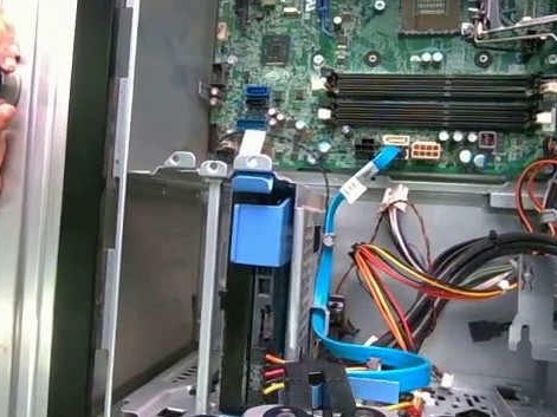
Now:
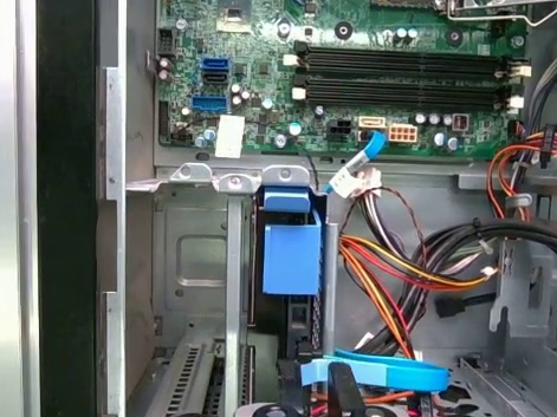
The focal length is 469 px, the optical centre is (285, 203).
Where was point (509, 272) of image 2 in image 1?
[529, 288]
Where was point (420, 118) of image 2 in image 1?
[443, 135]
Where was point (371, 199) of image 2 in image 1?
[395, 212]
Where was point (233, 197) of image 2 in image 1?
[213, 181]
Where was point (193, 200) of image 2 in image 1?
hidden
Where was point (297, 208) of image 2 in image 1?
[259, 188]
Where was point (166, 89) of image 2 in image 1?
[217, 114]
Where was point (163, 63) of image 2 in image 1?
[214, 91]
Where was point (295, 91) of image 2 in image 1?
[320, 112]
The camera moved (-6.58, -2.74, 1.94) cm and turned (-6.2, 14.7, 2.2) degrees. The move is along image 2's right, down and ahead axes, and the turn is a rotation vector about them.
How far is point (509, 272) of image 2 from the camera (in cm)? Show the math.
Match in image 1: (529, 288)
Lens distortion: small
With the camera's turn undone = (529, 288) rotated by (6.2, -14.7, -2.2) degrees = (391, 225)
Disparity in x = 391 - 509 = -118 px
Pixels from centre = 391 - 285 = 106 px
Depth = (focal length * move right - pixels from centre * move ahead) / disparity = (469 * (-6.58) - 106 * 1.94) / (-118) = (-3086.02 - 205.64) / (-118) = -3291.66 / (-118) = 27.9 cm
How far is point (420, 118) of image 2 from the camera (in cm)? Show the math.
Match in image 1: (443, 135)
Lens distortion: small
With the camera's turn undone = (443, 135) rotated by (6.2, -14.7, -2.2) degrees = (315, 83)
Disparity in x = 315 - 420 = -105 px
Pixels from centre = 315 - 285 = 30 px
Depth = (focal length * move right - pixels from centre * move ahead) / disparity = (469 * (-6.58) - 30 * 1.94) / (-105) = (-3086.02 - 58.2) / (-105) = -3144.22 / (-105) = 29.9 cm
